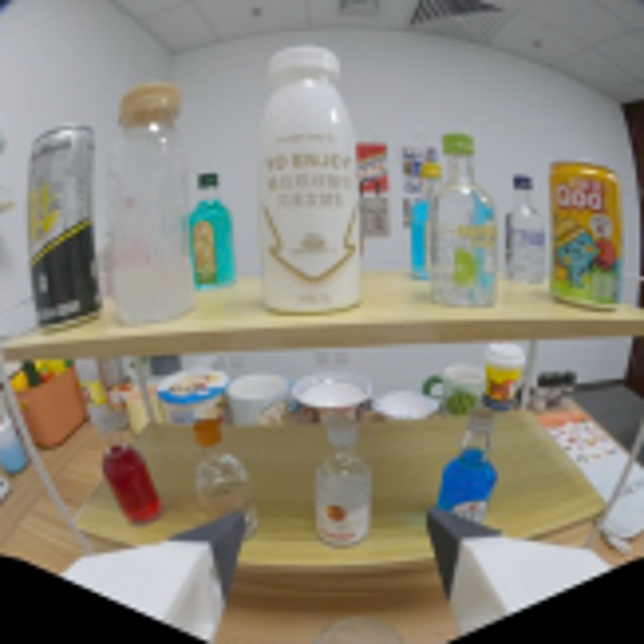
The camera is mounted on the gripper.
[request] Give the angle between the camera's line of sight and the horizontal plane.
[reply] About 16°.
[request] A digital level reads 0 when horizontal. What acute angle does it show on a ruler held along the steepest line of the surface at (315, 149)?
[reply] About 86°.
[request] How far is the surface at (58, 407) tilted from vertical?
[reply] About 8°.
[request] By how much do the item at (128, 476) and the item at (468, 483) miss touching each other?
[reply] About 216 mm.
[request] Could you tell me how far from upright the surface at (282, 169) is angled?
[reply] About 2°.
